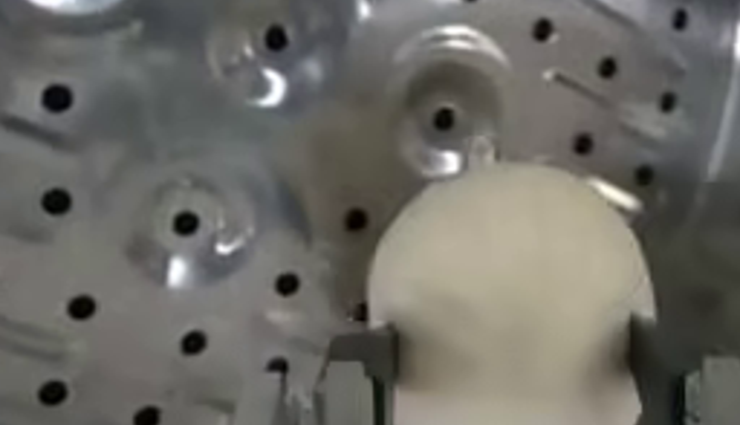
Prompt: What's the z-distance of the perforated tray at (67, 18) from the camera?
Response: Seen from the camera, the perforated tray at (67, 18) lies at a depth of 22.3 cm.

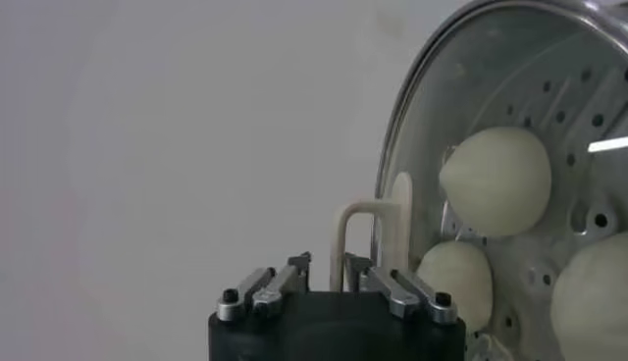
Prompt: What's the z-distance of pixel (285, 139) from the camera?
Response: Seen from the camera, pixel (285, 139) lies at a depth of 51.7 cm.

